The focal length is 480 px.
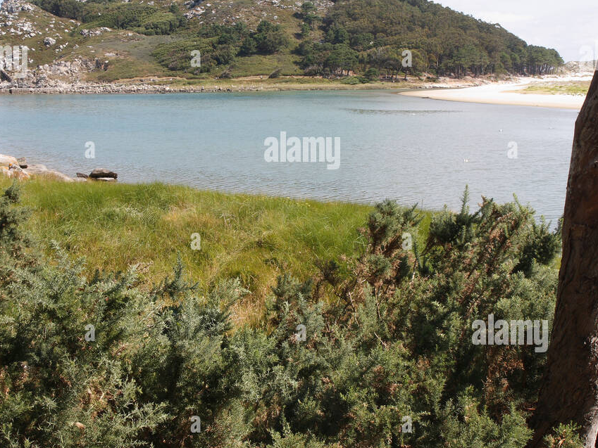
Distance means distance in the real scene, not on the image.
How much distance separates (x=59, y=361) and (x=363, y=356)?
1.54 m

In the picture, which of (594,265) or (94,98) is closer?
(594,265)

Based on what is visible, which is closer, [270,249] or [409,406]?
[409,406]

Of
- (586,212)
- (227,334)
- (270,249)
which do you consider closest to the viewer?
(586,212)

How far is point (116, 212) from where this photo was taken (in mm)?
8221

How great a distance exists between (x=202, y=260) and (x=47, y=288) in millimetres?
4260

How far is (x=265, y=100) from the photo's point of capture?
64.3 metres

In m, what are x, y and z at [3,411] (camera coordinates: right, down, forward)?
(-1.29, 0.81, 2.20)

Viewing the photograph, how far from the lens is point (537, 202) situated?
1171 cm

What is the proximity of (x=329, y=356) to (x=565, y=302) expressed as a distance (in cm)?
128

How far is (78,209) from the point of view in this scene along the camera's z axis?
858cm

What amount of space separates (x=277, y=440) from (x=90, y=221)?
680cm

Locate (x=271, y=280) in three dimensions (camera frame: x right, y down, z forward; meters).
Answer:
(-0.33, 0.68, 5.91)

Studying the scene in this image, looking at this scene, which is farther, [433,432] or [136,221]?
[136,221]

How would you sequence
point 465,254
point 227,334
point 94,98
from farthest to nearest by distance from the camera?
point 94,98, point 465,254, point 227,334

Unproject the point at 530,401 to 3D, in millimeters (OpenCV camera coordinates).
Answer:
(1277, 976, 2747)

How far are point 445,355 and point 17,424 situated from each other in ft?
7.23

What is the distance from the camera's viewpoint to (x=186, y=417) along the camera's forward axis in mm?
2313

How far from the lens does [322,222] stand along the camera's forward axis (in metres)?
8.16

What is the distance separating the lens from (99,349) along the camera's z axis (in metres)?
2.30

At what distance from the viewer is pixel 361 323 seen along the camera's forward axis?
3304 mm

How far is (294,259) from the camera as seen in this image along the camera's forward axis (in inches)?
261

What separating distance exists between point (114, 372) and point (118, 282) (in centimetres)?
45
